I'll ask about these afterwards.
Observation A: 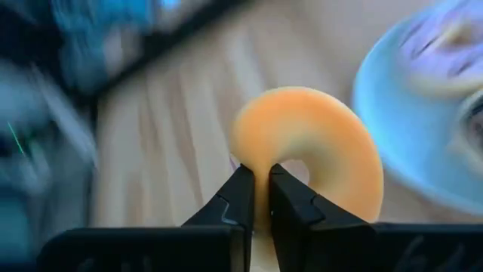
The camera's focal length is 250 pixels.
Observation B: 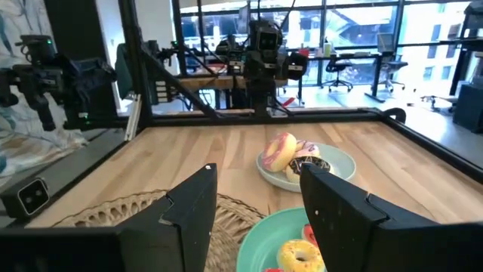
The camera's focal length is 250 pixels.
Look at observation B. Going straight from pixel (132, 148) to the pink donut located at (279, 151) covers 0.388 m.
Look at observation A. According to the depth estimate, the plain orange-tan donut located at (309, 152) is 0.108 m from the camera.
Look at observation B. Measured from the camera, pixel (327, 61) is 4.193 m away.
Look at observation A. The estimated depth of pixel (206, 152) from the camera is 0.280 m.
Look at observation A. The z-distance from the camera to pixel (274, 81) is 0.274 m.
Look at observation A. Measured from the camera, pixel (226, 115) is 0.286 m away.
